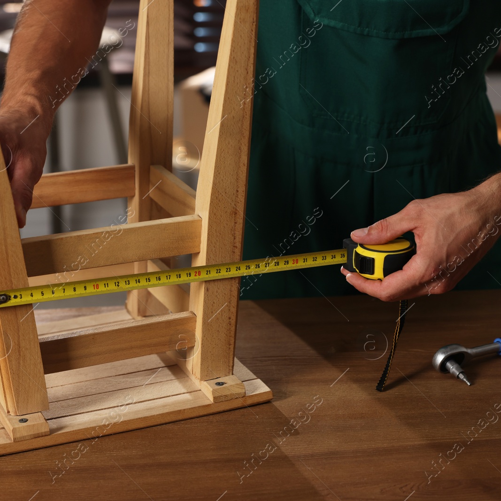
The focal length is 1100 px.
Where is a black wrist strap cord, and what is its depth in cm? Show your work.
Position in the image: (394, 342)
Edge pixels: (380, 390), (405, 300)
Span in pixels = √((405 - 380)² + (390 - 300)²) = 93 px
Physical span ≈ 9.0 cm
Distance from the camera = focal length × physical span / span in pixels = 1100 × 9.0 / 93 = 106.5 cm
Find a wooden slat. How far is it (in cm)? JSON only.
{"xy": [124, 420], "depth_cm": 96.2}
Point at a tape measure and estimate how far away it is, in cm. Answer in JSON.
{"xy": [242, 268], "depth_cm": 99.6}
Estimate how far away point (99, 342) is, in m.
0.982
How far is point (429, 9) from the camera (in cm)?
115.9
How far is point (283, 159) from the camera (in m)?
1.277
